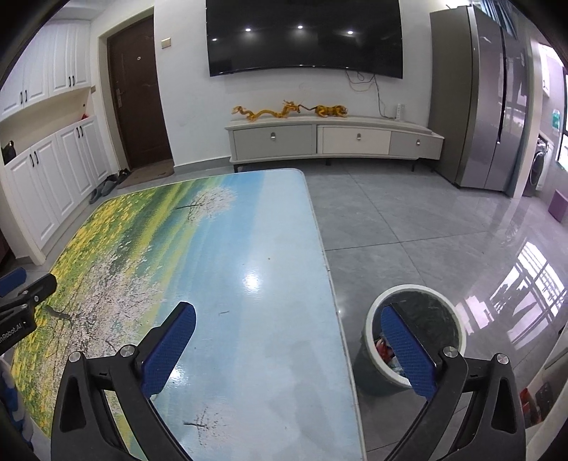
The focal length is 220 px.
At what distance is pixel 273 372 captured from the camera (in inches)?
6.56

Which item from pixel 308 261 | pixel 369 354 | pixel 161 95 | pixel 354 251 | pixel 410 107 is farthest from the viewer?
pixel 410 107

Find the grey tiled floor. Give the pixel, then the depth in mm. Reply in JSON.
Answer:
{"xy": [408, 227], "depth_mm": 1051}

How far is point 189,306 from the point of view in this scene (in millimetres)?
98

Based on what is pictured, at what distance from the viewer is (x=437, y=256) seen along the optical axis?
87.3cm

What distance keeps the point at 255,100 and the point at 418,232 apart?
1.516 m

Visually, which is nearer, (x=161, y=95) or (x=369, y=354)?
(x=369, y=354)

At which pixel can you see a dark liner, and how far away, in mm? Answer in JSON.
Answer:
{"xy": [435, 319], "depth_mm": 435}

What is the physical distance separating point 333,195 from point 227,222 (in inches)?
42.69

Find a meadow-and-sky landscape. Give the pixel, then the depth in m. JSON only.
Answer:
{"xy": [249, 284], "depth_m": 0.244}

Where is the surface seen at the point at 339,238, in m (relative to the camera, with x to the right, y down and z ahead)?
(0.239, -0.016, 1.003)

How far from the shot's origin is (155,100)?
1.779m

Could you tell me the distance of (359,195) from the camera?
131.5cm

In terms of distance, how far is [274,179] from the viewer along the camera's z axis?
17.41 inches

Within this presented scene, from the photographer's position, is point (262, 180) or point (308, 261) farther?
point (262, 180)

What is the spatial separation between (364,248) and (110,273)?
3.052 feet

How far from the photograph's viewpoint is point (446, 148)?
145.6cm

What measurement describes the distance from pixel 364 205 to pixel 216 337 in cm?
118.6

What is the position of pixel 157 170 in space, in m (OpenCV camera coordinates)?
(-1.463, -0.800, 2.035)

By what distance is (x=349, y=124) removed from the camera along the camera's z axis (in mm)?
1398
